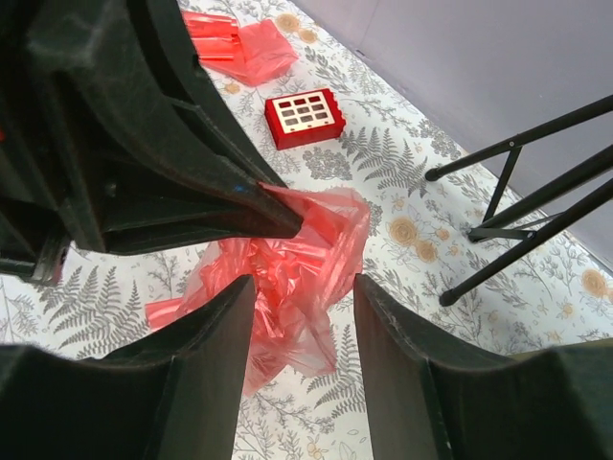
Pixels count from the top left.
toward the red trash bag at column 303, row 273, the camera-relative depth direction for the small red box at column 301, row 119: closer
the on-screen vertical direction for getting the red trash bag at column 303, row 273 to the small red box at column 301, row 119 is up
